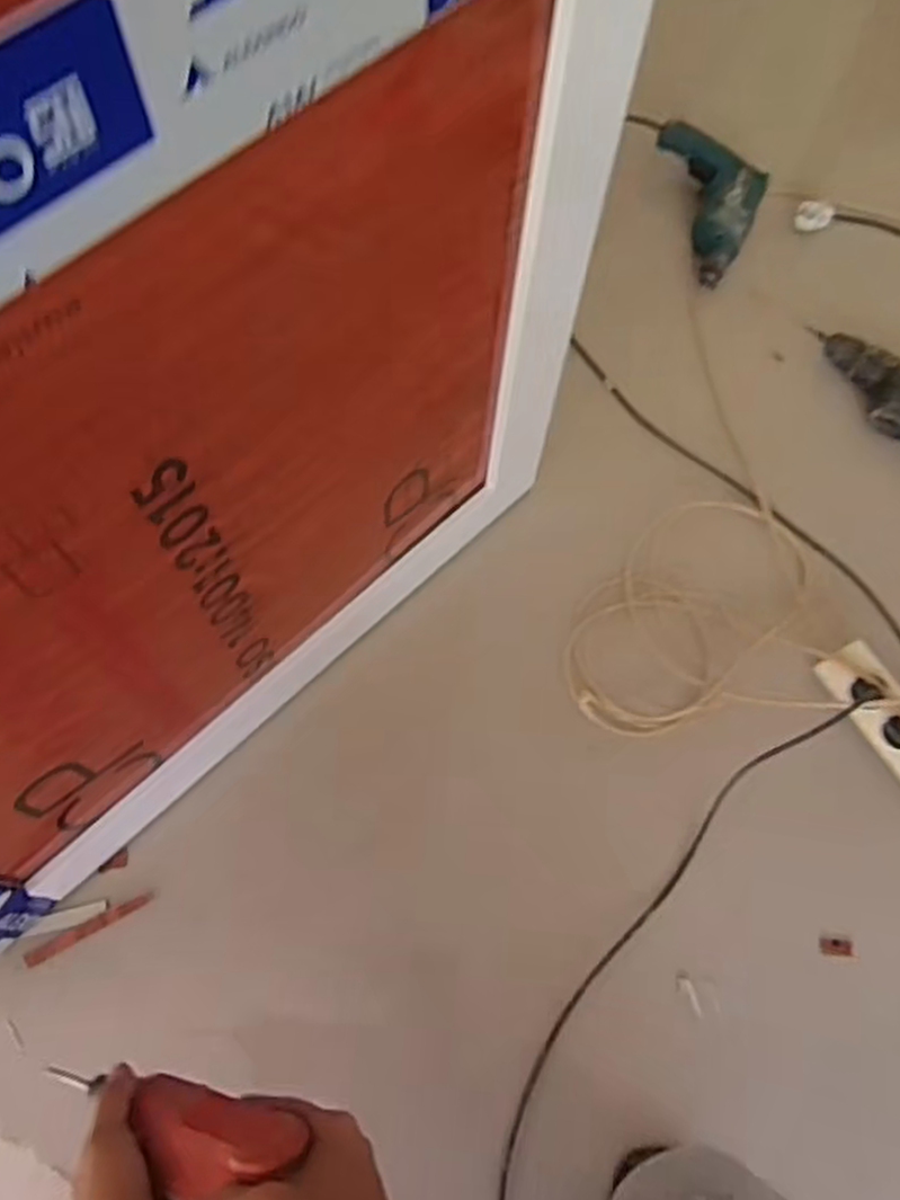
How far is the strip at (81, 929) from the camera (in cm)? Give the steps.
Edges: (24, 963), (152, 892)
Actual span ≈ 15.0 cm
Span in pixels = √((152 - 24)² + (963 - 892)²) = 146 px
Focal length ≈ 870 px
Distance = focal length × actual span / span in pixels = 870 × 15.0 / 146 = 89.4 cm
